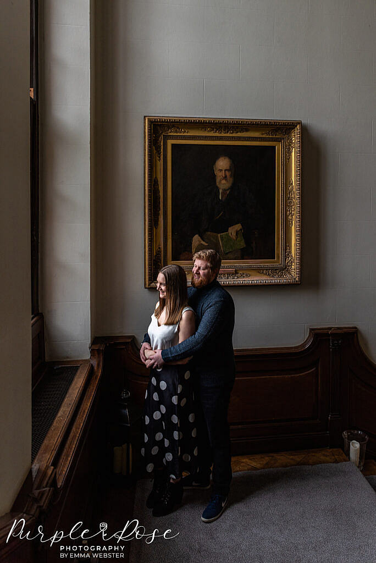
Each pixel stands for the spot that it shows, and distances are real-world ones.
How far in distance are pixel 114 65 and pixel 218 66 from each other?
0.73 metres

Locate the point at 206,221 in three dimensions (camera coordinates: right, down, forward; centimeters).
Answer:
(14, -42, 305)

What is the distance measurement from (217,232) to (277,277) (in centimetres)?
55

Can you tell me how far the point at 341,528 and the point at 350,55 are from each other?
10.3 ft

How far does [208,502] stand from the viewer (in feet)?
8.26

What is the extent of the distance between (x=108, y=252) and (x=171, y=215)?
51cm

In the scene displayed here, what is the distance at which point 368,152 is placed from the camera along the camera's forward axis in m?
3.22

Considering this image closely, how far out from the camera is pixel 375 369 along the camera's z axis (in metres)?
3.27

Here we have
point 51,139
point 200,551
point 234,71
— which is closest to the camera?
point 200,551

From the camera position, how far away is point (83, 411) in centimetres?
195

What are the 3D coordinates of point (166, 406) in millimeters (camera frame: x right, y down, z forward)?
(-118, 692, 2385)

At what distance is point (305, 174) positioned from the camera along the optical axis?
10.4 ft

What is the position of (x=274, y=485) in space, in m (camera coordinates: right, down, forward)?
(0.56, 1.31, 2.76)

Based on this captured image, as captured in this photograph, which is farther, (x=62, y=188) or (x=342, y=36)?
(x=342, y=36)

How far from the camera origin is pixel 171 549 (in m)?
2.20

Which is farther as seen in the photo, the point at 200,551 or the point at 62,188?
the point at 62,188

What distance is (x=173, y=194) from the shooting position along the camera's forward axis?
9.89ft

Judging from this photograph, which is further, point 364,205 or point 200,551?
point 364,205

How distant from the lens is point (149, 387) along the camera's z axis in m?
2.48

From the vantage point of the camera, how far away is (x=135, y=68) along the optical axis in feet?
9.65

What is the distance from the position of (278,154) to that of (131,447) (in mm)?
2257

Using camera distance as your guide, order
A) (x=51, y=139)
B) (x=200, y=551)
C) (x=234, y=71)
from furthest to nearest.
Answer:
(x=234, y=71) → (x=51, y=139) → (x=200, y=551)

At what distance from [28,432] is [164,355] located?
1.17 meters
